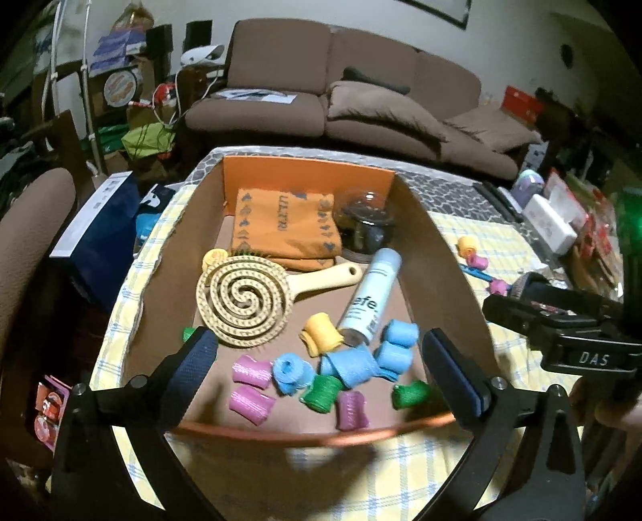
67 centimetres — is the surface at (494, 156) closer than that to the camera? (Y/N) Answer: N
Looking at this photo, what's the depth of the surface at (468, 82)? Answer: ~124.0 centimetres
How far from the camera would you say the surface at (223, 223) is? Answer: ~32.0 centimetres
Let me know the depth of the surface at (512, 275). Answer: ~35.7 centimetres
